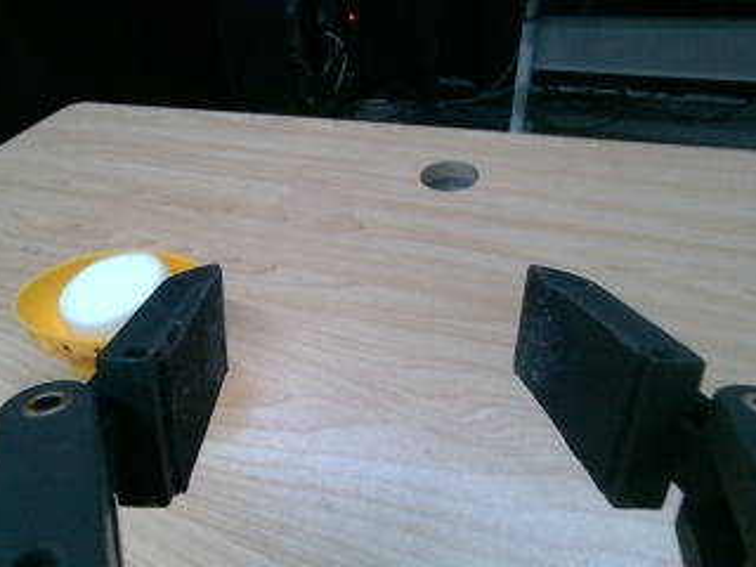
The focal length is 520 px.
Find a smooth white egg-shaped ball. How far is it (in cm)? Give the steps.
Pixel: (109, 289)
Edge pixels: (68, 330), (145, 253)
Apparent size = √((145 − 68)² + (330 − 253)²) = 109 px
True size ≈ 6.0 cm
Distance = focal length × true size / apparent size = 520 × 6.0 / 109 = 28.6 cm
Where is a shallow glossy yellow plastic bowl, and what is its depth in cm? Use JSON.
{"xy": [36, 303], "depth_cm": 31.1}
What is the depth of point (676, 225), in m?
0.36
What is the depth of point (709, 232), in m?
0.35
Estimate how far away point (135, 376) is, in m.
0.07
